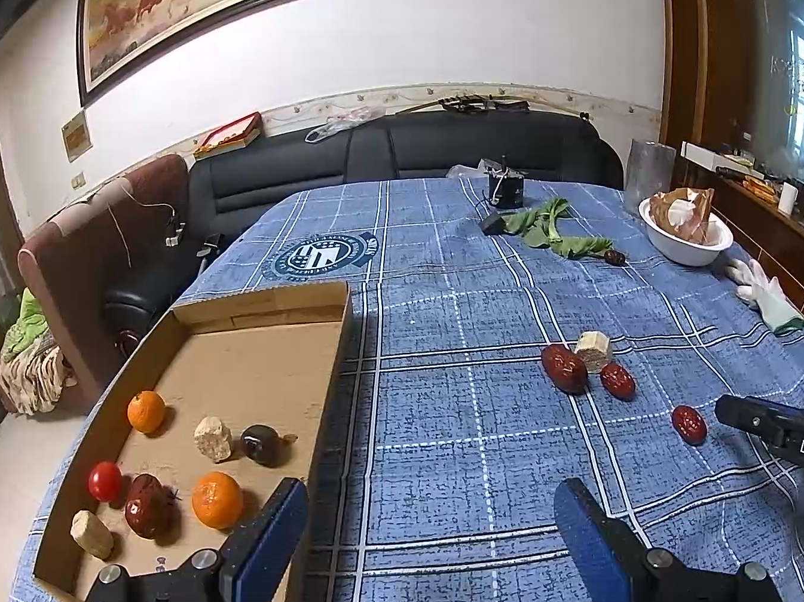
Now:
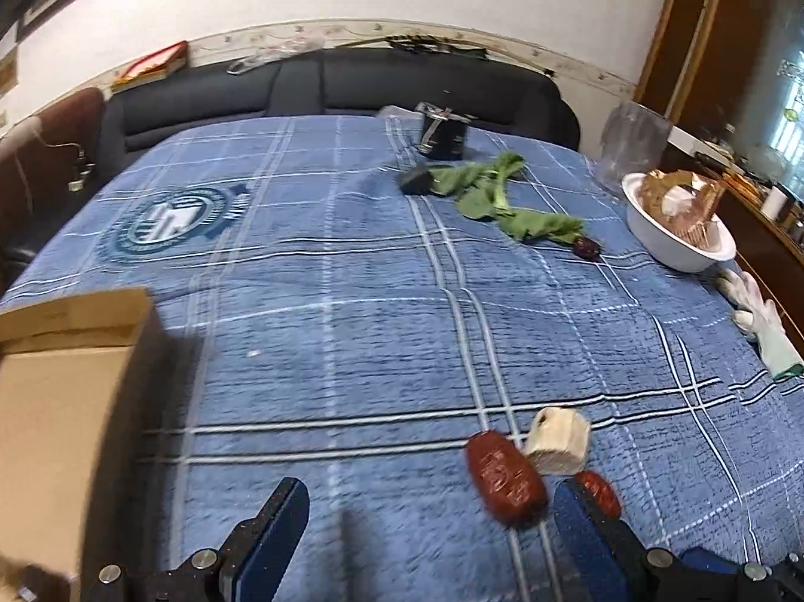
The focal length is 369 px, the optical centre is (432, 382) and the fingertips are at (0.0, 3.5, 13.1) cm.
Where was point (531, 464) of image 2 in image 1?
[578, 358]
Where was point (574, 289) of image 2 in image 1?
[604, 281]
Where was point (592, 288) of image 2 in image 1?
[616, 280]
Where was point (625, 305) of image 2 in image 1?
[639, 287]
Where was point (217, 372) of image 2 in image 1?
[390, 332]
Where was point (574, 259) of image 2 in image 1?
[605, 265]
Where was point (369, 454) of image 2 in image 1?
[488, 363]
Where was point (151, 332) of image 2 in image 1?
[349, 311]
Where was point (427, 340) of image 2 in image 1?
[514, 311]
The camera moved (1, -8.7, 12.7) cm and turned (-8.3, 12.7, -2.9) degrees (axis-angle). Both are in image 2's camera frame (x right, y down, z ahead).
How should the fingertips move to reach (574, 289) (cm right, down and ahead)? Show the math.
Same point in image 1: (604, 281)
Lens distortion: too large to triangulate
Depth: about 24.3 cm
Right of the camera: about 10.2 cm
Down from the camera: about -6.6 cm
Offset = (right, down, depth) - fingertips = (10.2, -6.6, 24.3) - (0.0, 3.5, 13.1) = (10.2, -10.1, 11.2) cm
Would the fingertips close on that exact spot? no
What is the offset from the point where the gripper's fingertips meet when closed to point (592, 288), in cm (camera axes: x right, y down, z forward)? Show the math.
Same point in image 1: (616, 280)
Lens distortion: too large to triangulate
Depth: about 24.3 cm
Right of the camera: about 11.6 cm
Down from the camera: about -6.8 cm
Offset = (right, down, depth) - fingertips = (11.6, -6.8, 24.3) - (0.0, 3.5, 13.1) = (11.6, -10.3, 11.2) cm
Would the fingertips close on that exact spot? no
